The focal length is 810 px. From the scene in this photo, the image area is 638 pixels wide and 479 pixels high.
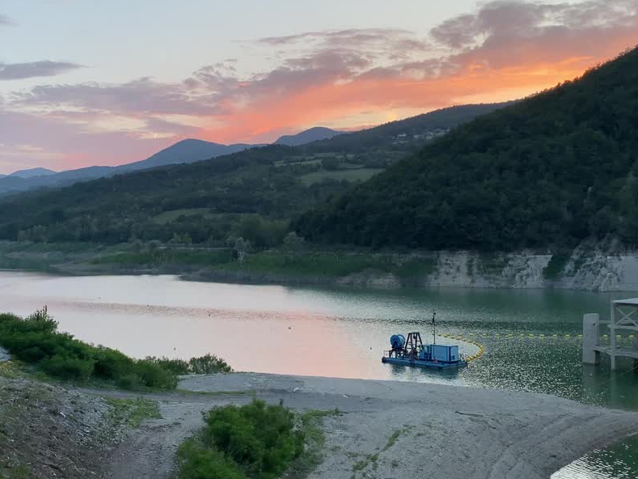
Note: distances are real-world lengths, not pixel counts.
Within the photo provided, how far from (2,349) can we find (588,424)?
18537 mm

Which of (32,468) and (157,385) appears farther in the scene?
(157,385)

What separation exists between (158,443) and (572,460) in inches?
487

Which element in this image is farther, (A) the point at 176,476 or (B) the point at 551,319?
(B) the point at 551,319

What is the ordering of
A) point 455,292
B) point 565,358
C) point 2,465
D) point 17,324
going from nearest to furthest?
1. point 2,465
2. point 17,324
3. point 565,358
4. point 455,292

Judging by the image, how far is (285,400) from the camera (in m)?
25.1

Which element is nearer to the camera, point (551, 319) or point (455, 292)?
point (551, 319)

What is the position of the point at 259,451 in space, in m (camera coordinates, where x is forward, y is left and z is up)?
(18.17, 1.34, -4.72)

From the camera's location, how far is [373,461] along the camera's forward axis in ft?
65.8

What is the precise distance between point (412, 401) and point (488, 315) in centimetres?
3275

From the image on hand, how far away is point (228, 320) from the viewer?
5826 centimetres

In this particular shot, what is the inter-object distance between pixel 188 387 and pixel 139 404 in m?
6.38

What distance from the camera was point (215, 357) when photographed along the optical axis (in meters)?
39.8

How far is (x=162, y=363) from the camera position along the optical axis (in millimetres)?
33113

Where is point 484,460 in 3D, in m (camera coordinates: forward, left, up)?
(22.32, -4.39, -5.90)

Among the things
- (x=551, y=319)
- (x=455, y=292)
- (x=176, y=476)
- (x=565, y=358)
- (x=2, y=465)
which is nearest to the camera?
(x=2, y=465)

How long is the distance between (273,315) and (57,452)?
4613cm

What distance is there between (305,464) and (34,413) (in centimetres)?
634

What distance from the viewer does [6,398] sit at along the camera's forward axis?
17290mm

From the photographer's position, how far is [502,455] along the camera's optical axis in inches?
907

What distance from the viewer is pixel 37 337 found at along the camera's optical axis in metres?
22.4

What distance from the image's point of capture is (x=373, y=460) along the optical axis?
20078 mm

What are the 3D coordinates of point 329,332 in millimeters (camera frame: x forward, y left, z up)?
(52093, -631, -5893)
